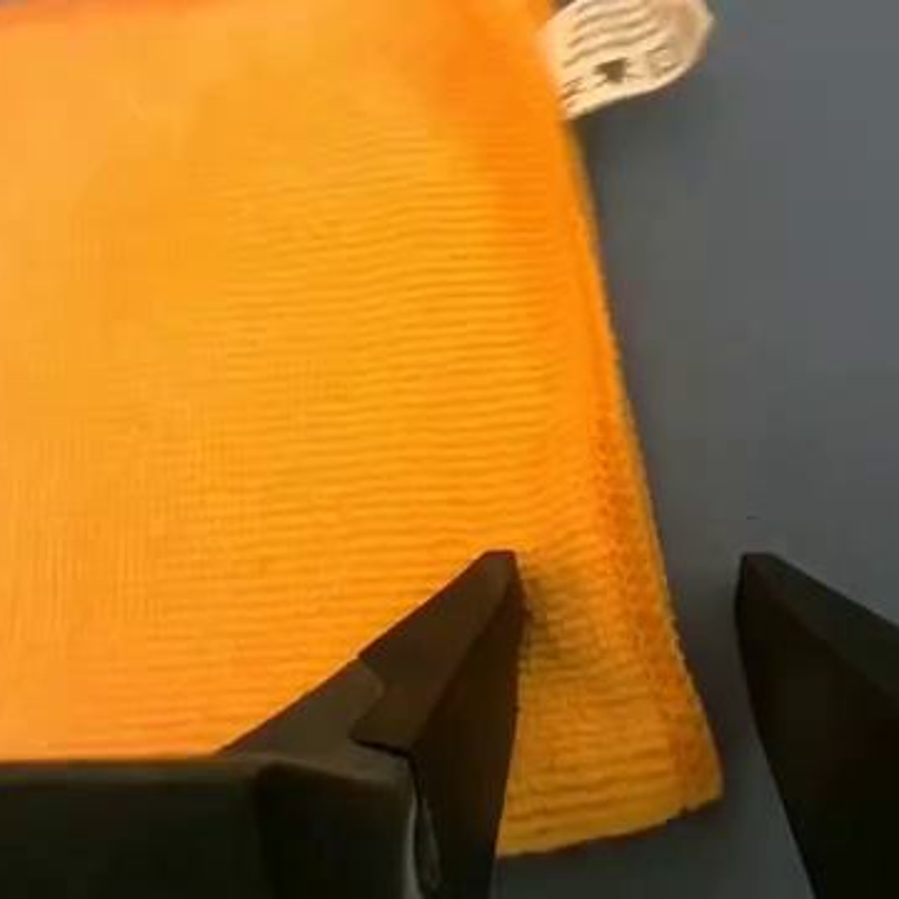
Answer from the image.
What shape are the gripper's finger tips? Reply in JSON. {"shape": "tapered"}
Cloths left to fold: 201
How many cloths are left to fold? There are 201 cloths left to fold.
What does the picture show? A dark two-fingered gripper is positioned at the corner of an orange ribbed cloth with a pale tag, lying on a grey surface.
Given the gripper's current pointing direction, how far ahead of the fingertips is the white tag at pixel x=623, y=48? Answer in centimetres. 4.7
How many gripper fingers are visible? There are two gripper fingers visible.
